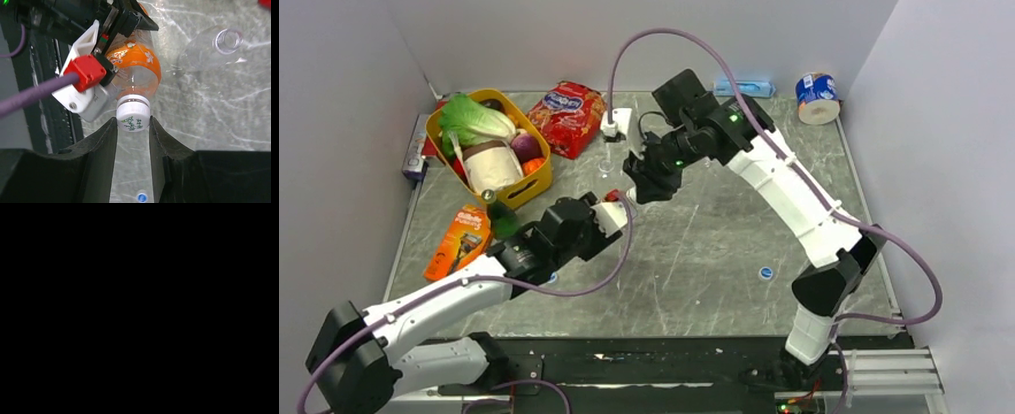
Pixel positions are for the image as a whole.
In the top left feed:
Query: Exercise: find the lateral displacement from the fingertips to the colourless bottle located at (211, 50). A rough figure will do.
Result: Right by 11 cm.
